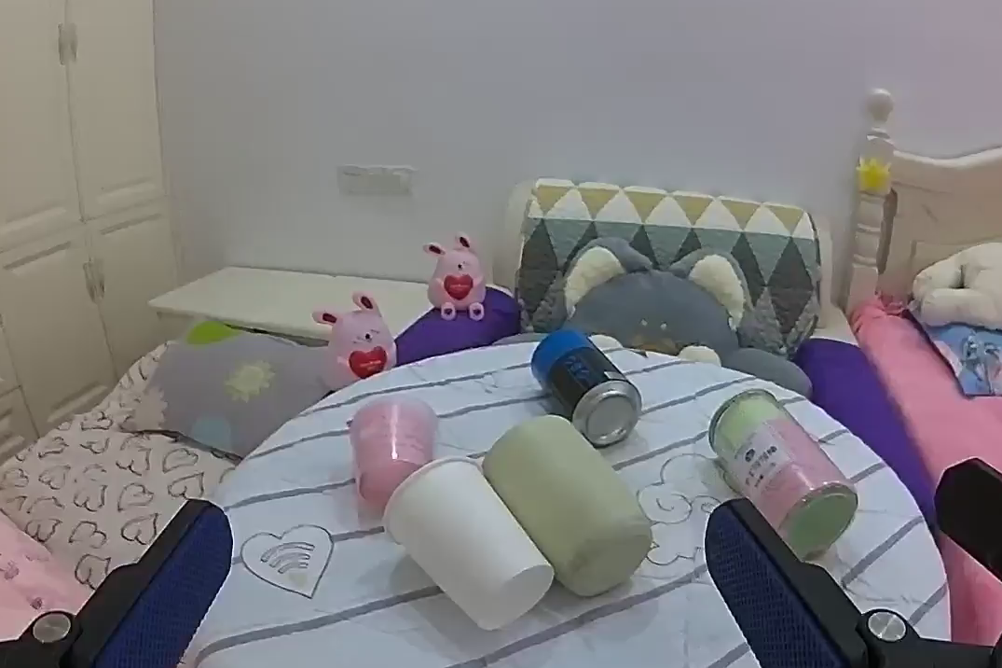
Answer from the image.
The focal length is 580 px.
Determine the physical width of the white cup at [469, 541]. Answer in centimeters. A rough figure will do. 6 cm, roughly.
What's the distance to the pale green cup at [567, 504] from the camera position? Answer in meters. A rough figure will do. Roughly 0.32 m.
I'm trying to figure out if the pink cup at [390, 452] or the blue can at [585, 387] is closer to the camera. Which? Should be the pink cup.
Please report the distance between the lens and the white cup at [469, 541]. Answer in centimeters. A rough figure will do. Close to 29 cm.
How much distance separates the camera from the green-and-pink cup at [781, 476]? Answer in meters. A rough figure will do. That's 0.33 m.
